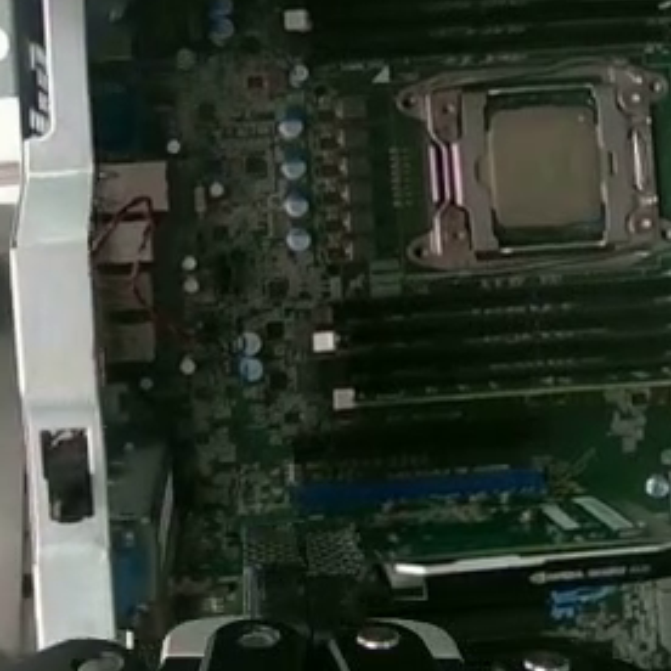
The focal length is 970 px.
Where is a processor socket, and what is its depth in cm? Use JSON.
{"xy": [543, 173], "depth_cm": 35.3}
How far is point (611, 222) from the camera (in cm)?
35.4
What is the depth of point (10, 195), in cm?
37.4
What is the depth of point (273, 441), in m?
0.354
